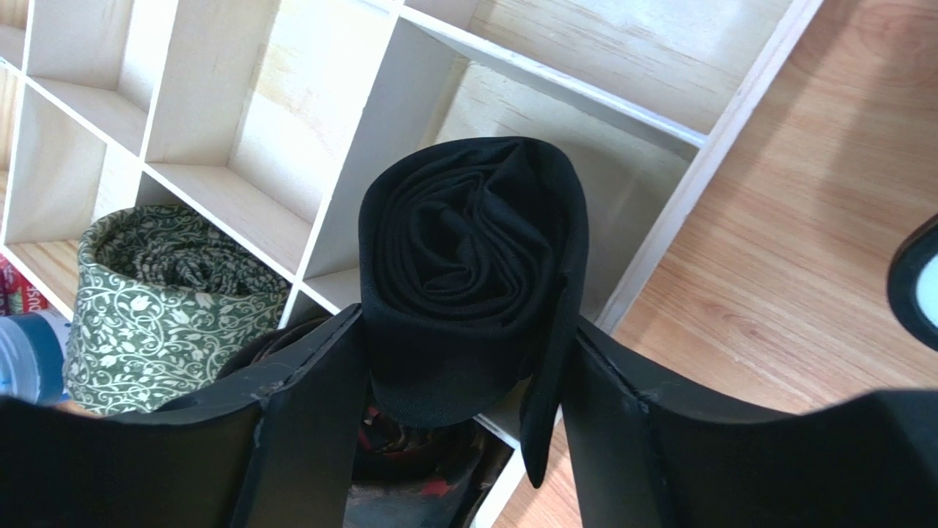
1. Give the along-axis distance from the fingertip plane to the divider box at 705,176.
1.6 centimeters.
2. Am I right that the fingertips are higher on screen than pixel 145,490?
Yes.
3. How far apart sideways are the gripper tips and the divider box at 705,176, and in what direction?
Roughly 6.5 centimeters right.
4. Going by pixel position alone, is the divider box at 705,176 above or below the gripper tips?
In the shot, the divider box at 705,176 is above the gripper tips.
